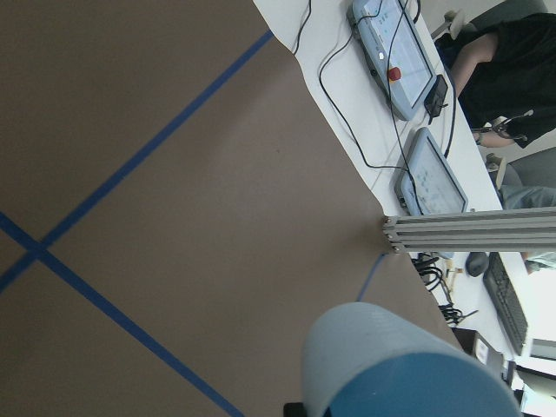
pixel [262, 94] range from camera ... 53 cm
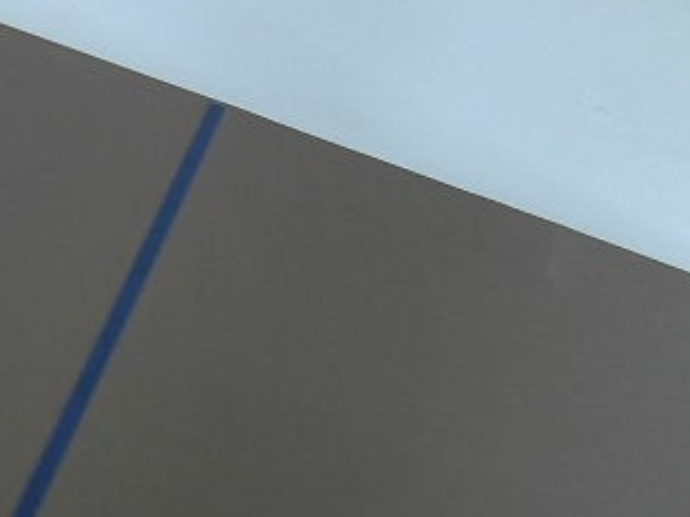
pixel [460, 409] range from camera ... 53 cm
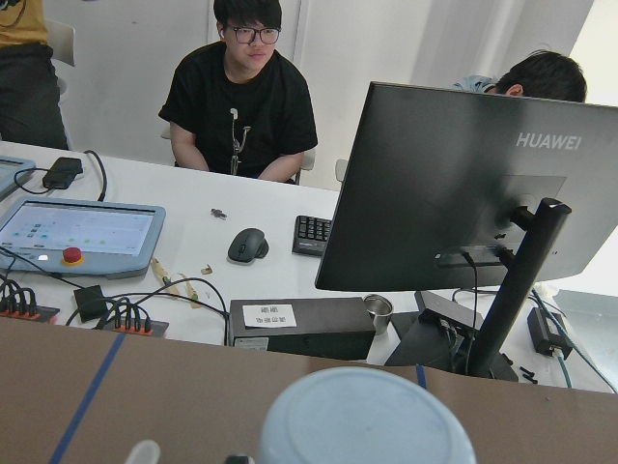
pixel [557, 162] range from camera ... 61 cm
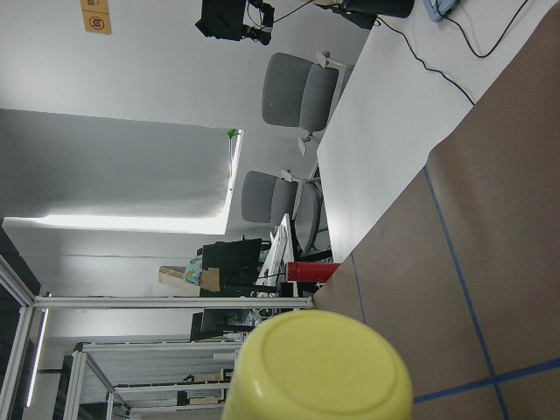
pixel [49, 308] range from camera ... 126 cm
